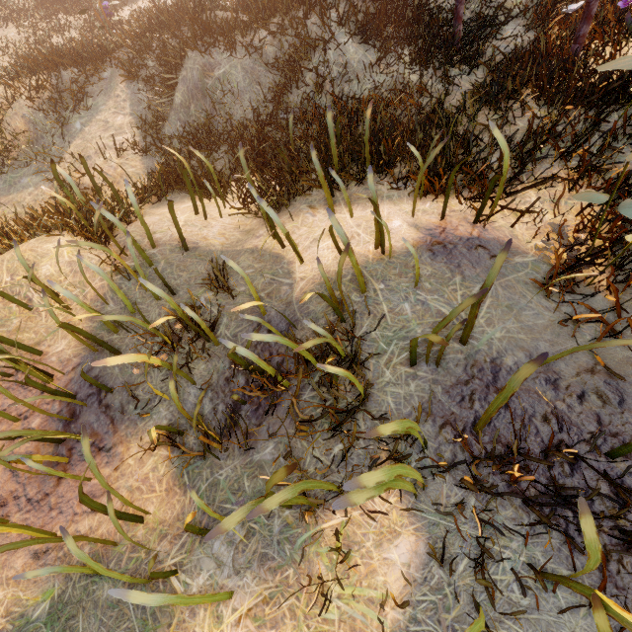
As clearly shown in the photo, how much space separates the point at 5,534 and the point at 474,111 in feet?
25.3

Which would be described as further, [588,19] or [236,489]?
[588,19]

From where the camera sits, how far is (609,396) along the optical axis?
7.91ft

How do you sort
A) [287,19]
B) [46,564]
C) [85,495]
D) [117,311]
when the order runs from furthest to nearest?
[287,19]
[117,311]
[46,564]
[85,495]

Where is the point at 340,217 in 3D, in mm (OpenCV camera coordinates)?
(329, -1337, 4301)

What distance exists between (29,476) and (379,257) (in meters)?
4.20

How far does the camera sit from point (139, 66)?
7609 mm

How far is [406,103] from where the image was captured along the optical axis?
18.8 ft

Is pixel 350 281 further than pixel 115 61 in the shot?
No

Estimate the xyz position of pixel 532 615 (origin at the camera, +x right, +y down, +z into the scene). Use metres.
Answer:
(1.23, 1.70, 1.79)

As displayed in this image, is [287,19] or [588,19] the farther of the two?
[287,19]

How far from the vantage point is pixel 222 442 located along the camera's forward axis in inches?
113

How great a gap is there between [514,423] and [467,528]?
2.71ft

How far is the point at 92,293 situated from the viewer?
4277 mm

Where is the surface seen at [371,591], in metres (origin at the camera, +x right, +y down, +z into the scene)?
(0.36, 1.76, 2.03)

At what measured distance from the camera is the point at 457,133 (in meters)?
4.62

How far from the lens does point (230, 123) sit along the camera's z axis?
21.1ft

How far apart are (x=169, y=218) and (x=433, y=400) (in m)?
4.82

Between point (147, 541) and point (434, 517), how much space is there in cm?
223

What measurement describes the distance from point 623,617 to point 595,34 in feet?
24.9

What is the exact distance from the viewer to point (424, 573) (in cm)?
201

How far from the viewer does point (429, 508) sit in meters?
2.18

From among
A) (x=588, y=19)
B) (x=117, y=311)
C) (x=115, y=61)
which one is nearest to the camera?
(x=117, y=311)
